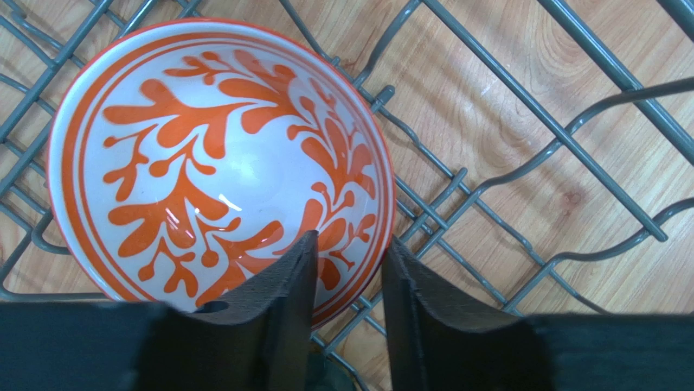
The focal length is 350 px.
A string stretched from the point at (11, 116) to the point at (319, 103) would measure 17.4cm.
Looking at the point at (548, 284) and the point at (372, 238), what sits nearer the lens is the point at (372, 238).
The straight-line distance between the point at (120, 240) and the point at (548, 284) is 20.9cm.
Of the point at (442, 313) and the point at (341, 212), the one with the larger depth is the point at (341, 212).
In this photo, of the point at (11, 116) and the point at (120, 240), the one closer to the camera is the point at (120, 240).
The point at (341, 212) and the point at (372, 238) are 2.6cm apart.
